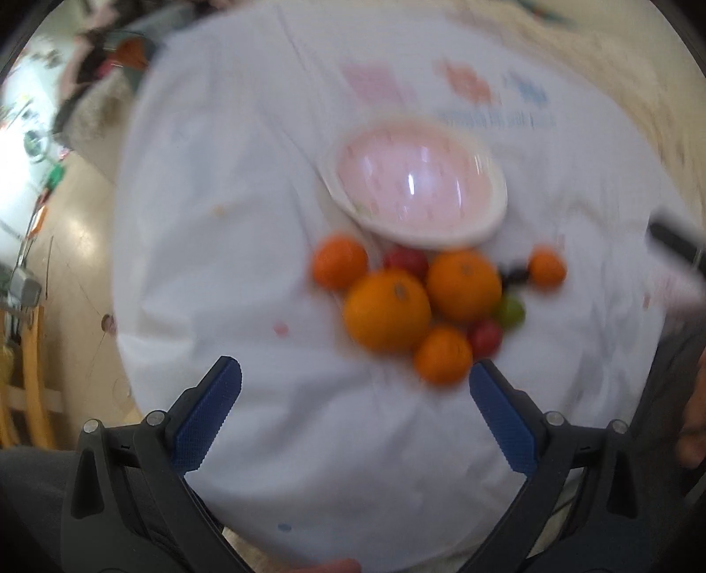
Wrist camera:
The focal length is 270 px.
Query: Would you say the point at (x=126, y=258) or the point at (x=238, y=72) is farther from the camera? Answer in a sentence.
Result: The farther one is the point at (x=238, y=72).
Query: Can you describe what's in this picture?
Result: A gripper with two blue-padded jaws is held over a white cloth, where a pink bowl sits beside a cluster of orange, red, green and dark fruit or fruit-like objects.
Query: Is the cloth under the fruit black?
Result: No, the cloth under the fruit is white.
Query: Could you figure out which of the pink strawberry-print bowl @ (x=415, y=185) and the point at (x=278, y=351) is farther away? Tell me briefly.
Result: The pink strawberry-print bowl @ (x=415, y=185), I'd say.
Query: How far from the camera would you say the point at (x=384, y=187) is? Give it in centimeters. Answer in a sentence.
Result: It's about 28.4 centimetres away.
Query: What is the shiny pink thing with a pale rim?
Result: It is a bowl or shallow dish.
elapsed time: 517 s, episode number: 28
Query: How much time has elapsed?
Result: The elapsed time is 517 s.
